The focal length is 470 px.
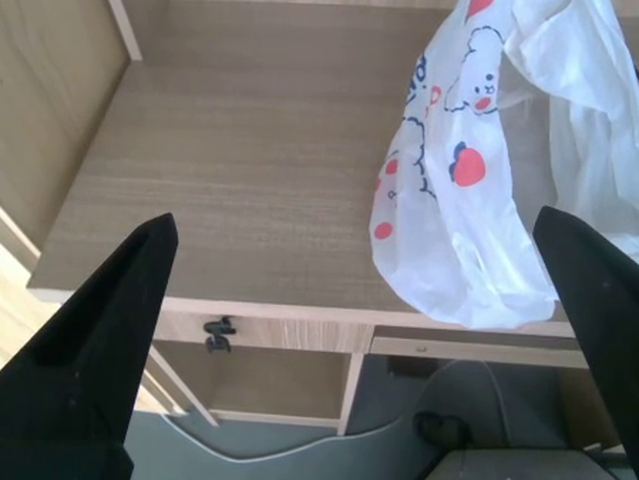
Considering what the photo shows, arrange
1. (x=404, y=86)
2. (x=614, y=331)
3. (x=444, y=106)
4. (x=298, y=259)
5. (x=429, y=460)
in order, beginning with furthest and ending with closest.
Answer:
1. (x=429, y=460)
2. (x=404, y=86)
3. (x=298, y=259)
4. (x=444, y=106)
5. (x=614, y=331)

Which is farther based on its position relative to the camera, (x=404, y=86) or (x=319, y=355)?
(x=319, y=355)

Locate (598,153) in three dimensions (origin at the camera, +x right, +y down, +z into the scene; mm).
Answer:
(250, -78, 436)

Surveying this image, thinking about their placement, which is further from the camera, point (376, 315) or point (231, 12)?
point (231, 12)

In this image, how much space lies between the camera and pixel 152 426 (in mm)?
989

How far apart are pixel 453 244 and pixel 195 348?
57.2 centimetres

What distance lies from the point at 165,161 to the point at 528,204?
1.190ft

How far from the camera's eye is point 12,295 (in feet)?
1.71

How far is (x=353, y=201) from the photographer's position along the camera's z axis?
46.4cm

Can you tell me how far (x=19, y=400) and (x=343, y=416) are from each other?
81.9 centimetres

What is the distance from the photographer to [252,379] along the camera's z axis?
0.94m

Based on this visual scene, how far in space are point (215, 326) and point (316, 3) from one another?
47.1 centimetres

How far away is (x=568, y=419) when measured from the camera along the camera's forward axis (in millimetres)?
993

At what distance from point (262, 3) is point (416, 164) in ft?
1.34

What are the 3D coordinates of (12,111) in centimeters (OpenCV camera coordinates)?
(-26.9, -11.2, 41.1)

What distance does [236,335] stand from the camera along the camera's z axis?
48.8 cm

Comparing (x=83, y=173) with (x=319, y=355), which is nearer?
(x=83, y=173)

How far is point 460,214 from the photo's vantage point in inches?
12.91

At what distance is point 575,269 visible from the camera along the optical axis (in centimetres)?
11.1

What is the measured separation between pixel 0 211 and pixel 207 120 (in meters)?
0.22

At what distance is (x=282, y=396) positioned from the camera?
0.92 metres

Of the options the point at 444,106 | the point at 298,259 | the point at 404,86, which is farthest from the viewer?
the point at 404,86

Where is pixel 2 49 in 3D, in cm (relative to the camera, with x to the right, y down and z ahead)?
(-26.5, -15.9, 39.1)
